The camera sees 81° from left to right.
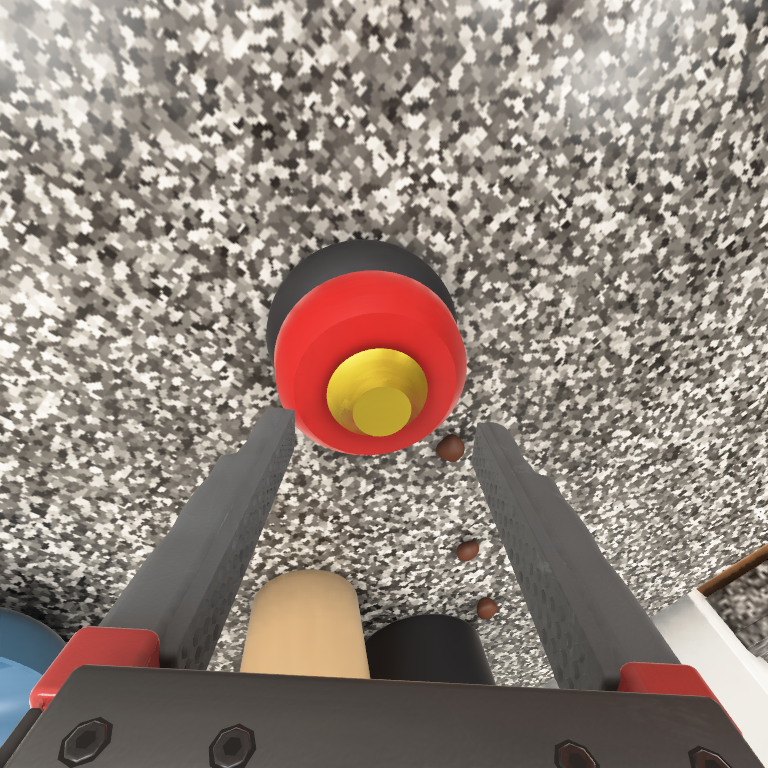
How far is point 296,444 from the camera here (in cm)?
28.1

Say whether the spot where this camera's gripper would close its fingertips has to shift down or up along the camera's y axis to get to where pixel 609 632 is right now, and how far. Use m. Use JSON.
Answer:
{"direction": "down", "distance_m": 0.024}

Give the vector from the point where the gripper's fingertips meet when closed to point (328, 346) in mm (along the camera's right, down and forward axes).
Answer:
(-23, -35, 17)

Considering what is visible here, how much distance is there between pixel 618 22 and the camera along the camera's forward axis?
7.70 inches

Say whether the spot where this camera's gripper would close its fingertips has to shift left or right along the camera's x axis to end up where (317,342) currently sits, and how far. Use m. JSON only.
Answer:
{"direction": "left", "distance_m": 0.027}

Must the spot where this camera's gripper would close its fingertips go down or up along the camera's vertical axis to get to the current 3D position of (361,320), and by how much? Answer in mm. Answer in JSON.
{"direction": "up", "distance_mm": 45}

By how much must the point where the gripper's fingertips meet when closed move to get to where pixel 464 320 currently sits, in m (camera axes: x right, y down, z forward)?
(0.046, -0.056, 0.088)

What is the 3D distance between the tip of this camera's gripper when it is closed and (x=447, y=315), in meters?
0.063

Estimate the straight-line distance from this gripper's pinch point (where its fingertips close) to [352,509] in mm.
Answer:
164

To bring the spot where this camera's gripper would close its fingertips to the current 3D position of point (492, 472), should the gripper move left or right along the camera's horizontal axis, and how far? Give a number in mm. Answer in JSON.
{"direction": "right", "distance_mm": 33}

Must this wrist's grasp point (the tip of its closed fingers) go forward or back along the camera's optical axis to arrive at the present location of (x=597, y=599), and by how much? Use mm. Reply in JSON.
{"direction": "back", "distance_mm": 83}

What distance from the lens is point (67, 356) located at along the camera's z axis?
0.234 metres

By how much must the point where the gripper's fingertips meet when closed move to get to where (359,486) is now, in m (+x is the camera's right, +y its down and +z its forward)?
(-0.017, 0.050, 0.138)

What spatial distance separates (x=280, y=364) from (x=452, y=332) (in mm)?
76

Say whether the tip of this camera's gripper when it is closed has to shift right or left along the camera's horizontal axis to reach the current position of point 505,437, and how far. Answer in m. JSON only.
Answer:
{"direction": "right", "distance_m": 0.041}

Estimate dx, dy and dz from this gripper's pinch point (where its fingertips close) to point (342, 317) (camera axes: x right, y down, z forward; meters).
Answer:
(-0.017, -0.046, 0.013)

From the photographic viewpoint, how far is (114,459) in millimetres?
268

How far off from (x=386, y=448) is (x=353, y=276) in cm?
8.1

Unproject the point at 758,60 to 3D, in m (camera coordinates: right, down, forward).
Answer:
(0.176, -0.152, 0.211)

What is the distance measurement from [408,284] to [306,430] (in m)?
0.080
